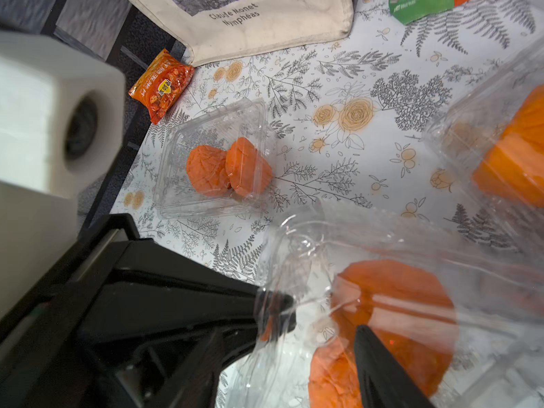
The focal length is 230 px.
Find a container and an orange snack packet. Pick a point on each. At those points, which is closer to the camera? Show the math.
Container: at (217, 129), depth ≈ 38.1 cm
Orange snack packet: at (164, 80), depth ≈ 46.5 cm
Comparison: 38.1 < 46.5
Answer: container
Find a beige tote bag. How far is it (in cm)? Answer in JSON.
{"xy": [223, 29], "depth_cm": 39.8}
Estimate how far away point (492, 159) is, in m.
0.163
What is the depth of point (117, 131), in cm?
7.0
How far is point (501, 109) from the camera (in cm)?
20.2
